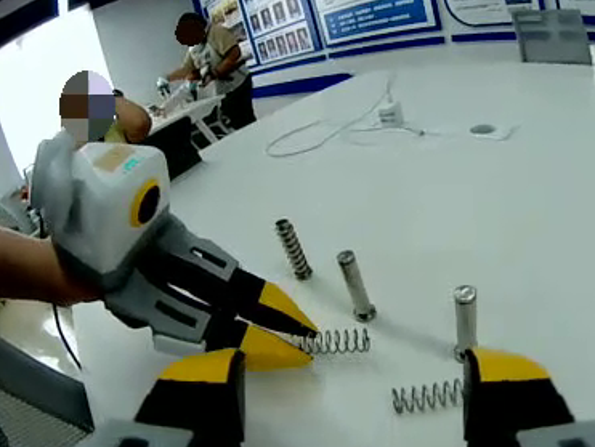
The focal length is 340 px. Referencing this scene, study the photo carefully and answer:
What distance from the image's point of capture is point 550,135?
0.361 m

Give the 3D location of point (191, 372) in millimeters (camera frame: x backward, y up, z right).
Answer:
(-92, -45, -33)

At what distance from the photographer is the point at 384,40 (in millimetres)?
2324

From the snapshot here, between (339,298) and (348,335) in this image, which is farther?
(339,298)

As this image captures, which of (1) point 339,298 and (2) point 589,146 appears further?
(2) point 589,146

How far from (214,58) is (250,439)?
251.5 centimetres

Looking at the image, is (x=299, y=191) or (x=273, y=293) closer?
(x=273, y=293)

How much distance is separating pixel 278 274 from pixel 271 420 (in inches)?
5.92

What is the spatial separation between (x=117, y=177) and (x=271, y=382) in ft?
0.533

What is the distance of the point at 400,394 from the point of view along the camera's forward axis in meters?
0.174

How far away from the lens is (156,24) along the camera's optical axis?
391.2 cm

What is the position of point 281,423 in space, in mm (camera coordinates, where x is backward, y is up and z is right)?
(-186, -126, -15)

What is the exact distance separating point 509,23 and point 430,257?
2112mm

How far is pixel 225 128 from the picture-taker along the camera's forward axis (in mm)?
2480

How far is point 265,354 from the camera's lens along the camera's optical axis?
0.629ft

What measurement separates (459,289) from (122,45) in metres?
5.016

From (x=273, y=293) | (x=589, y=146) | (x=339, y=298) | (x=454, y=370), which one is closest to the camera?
(x=454, y=370)

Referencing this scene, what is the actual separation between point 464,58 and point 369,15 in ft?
2.844

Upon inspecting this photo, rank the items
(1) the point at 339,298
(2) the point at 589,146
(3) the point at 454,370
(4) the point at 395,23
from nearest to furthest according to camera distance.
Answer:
(3) the point at 454,370 → (1) the point at 339,298 → (2) the point at 589,146 → (4) the point at 395,23

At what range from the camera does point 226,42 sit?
220.7 cm

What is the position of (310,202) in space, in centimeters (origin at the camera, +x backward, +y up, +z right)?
(-42.4, 2.6, 1.6)

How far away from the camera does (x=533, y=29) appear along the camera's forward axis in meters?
1.201

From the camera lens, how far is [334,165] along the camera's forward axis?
0.496 metres
